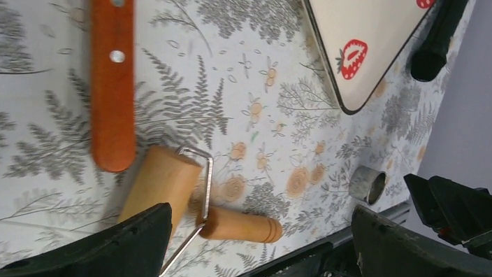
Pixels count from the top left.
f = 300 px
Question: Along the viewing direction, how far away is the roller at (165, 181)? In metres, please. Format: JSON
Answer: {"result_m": 0.202}

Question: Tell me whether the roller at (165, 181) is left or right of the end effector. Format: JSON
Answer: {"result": "left"}

